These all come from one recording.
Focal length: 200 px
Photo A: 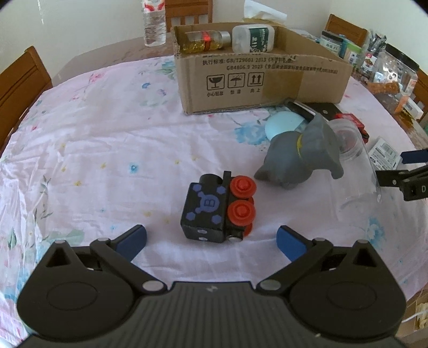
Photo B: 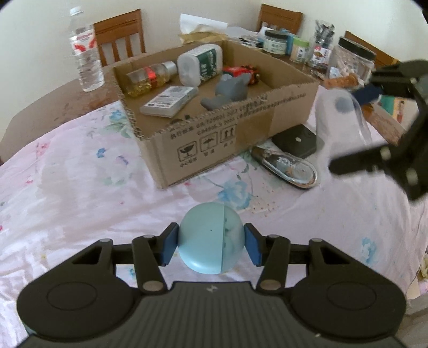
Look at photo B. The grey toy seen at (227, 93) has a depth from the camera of 23.4 cm.
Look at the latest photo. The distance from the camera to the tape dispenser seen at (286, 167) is 22.2 cm.
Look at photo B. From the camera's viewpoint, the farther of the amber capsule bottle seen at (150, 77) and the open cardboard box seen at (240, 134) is the amber capsule bottle.
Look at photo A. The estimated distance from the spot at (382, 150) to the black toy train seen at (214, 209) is 25.3 cm.
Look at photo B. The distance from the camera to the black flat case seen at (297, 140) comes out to 25.3 cm.
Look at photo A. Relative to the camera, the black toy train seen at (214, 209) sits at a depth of 13.3 cm.
